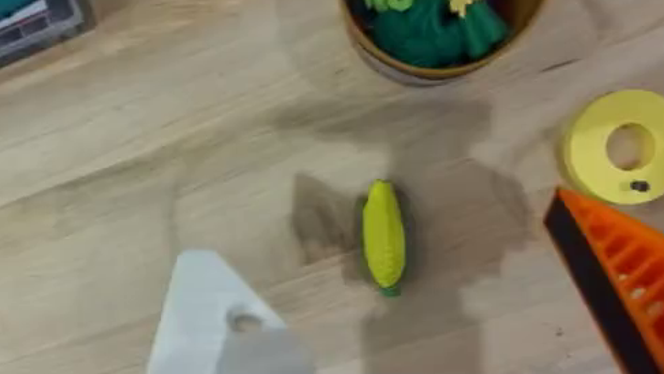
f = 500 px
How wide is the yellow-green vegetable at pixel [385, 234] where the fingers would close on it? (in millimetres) It measures about 33 mm.
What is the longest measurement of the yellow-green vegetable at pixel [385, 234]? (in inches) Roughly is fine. I'd say 4 in.
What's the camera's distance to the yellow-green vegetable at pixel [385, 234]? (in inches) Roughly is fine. 16 in.
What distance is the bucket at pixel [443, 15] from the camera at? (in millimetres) The depth is 371 mm.
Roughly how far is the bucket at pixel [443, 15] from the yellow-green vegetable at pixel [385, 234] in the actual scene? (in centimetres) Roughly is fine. approx 17 cm
